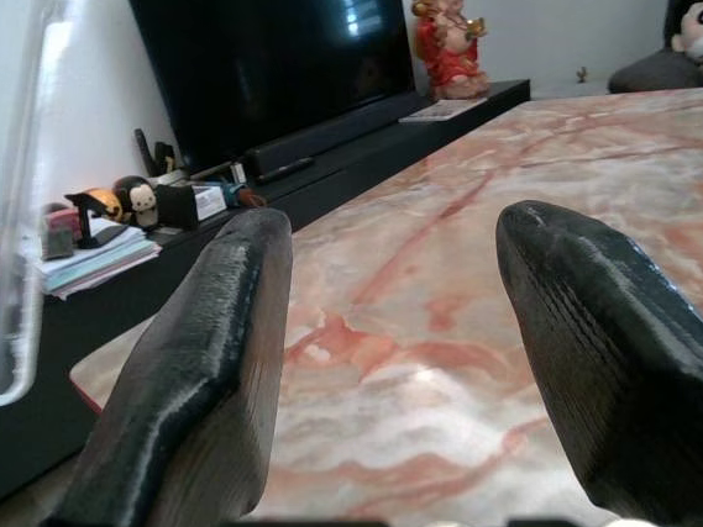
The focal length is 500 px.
Tell me the distance from the camera to the spot at (64, 302). Use centimeters.
97.5 cm
Which of the spot at (449, 358) and the spot at (388, 496) is the camera farther from?
The spot at (449, 358)
Depth of the spot at (294, 390) from the viewer (centimeters)?
30.9 cm
How far away does the spot at (449, 512) sit from the point where this was shot (centimeters)?
21.4 cm
Tell me whether the spot at (597, 294) is closer to the camera than the spot at (552, 107). Reply YES or NO.
YES
I want to know how far the spot at (388, 496) is from the spot at (64, 302). Use centimeters.
95.2 cm
